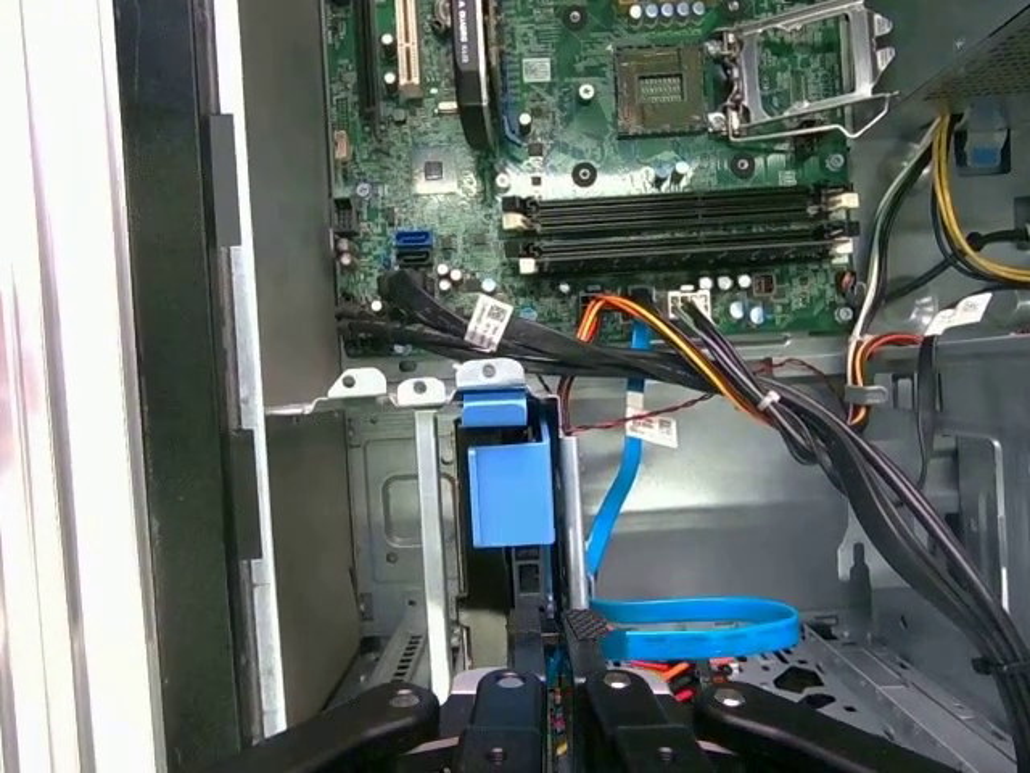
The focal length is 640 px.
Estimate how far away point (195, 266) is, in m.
0.149
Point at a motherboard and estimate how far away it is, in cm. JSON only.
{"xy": [535, 153], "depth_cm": 30.4}
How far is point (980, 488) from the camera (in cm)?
28.6
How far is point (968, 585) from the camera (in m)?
0.196
